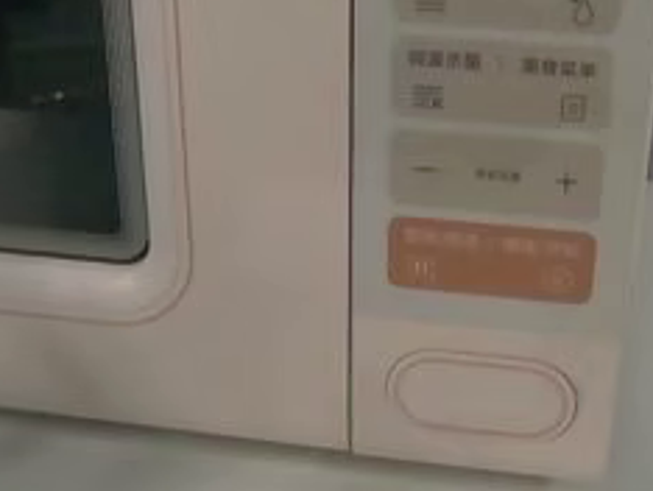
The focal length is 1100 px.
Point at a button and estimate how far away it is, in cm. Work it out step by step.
Position in the image: (486, 397)
Edges: (388, 387), (577, 403)
Size in pixels = √((577 - 388)² + (403 - 387)²) = 190 px
Real size ≈ 5.7 cm
Depth = focal length · real size / size in pixels = 1100 · 5.7 / 190 = 33.0 cm
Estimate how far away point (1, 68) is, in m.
0.320
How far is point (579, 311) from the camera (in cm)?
31.3
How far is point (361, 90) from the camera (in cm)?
29.7
